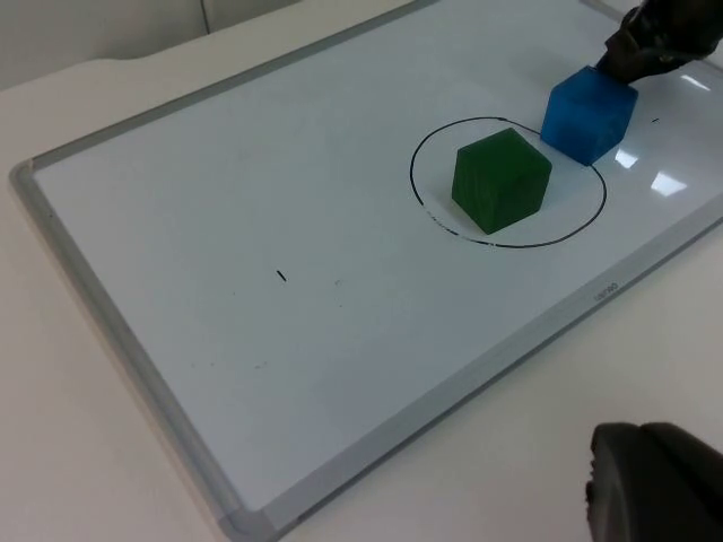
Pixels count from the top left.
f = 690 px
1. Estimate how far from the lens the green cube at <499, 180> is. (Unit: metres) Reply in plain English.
The z-distance from the camera to the green cube at <499, 180> is 0.484 m.
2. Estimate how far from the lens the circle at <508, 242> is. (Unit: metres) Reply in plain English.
The z-distance from the camera to the circle at <508, 242> is 0.514 m.
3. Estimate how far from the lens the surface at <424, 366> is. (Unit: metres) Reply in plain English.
The z-distance from the camera to the surface at <424, 366> is 0.447 m.
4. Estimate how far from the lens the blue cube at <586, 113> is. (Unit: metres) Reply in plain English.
The z-distance from the camera to the blue cube at <586, 113> is 0.535 m.
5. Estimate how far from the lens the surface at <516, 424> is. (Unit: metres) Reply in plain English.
The z-distance from the camera to the surface at <516, 424> is 0.422 m.
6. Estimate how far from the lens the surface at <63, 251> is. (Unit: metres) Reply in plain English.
The z-distance from the camera to the surface at <63, 251> is 0.521 m.
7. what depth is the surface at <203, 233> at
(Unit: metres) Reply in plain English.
In this image, the depth of the surface at <203, 233> is roughly 0.528 m.
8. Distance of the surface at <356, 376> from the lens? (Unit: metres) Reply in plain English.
The surface at <356, 376> is at a depth of 0.443 m.
